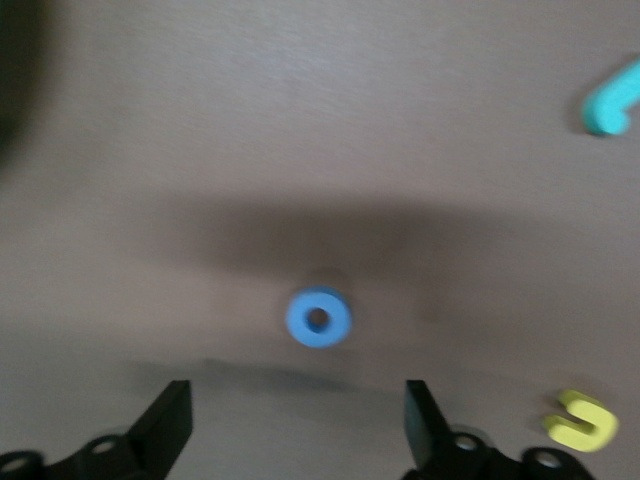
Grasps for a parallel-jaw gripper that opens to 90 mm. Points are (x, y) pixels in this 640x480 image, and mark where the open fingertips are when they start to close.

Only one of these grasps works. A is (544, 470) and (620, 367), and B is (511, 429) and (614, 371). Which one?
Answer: A

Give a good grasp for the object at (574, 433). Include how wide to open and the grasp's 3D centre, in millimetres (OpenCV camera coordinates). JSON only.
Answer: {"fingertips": [[526, 449], [628, 391]], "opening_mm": 51, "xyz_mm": [113, 79, 172]}

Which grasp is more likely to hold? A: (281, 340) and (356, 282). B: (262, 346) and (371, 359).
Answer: A

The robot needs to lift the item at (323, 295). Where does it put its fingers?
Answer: [[263, 312], [375, 319]]

